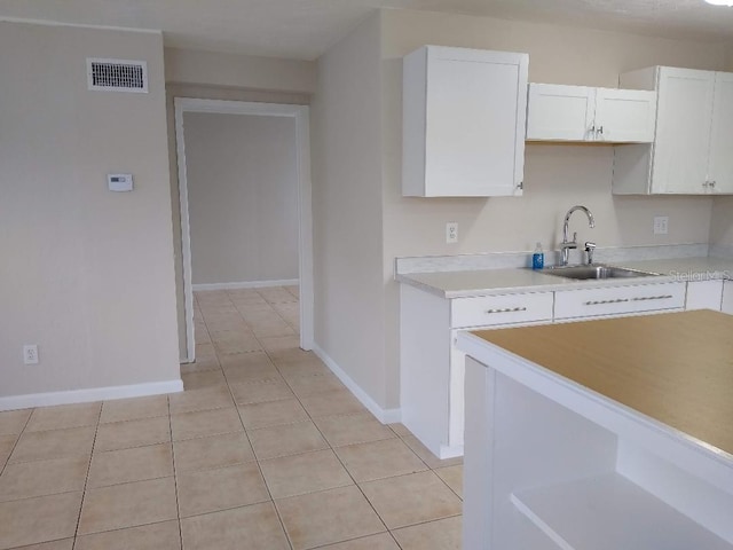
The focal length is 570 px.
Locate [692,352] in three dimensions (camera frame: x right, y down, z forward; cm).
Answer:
(88, 21, 153)

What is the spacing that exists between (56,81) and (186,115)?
3.89 m

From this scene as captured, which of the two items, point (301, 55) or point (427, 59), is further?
point (301, 55)

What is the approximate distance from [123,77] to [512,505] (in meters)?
3.32

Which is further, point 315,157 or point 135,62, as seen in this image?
point 315,157

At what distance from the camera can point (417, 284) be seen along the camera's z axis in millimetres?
2973

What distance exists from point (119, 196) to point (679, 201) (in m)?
3.75

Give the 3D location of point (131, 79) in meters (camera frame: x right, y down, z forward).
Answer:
(-1.47, -1.22, 3.55)

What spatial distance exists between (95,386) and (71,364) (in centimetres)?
21

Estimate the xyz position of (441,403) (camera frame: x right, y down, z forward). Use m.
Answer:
(0.38, 0.65, 2.85)

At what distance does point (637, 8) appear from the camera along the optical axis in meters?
3.05

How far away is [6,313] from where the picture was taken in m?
3.52

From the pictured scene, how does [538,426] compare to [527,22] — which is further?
[527,22]

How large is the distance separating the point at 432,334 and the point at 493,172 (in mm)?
919

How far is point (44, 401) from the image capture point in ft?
11.9

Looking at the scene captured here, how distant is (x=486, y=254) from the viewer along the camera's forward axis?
11.1 feet

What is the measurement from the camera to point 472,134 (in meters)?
2.94

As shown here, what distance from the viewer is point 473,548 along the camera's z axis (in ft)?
5.52

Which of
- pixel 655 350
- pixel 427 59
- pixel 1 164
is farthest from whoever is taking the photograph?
pixel 1 164

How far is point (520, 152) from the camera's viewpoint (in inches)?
120

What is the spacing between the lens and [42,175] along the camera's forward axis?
3479mm

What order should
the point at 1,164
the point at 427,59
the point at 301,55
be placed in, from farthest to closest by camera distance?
the point at 301,55
the point at 1,164
the point at 427,59

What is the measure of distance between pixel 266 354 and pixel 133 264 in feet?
4.82
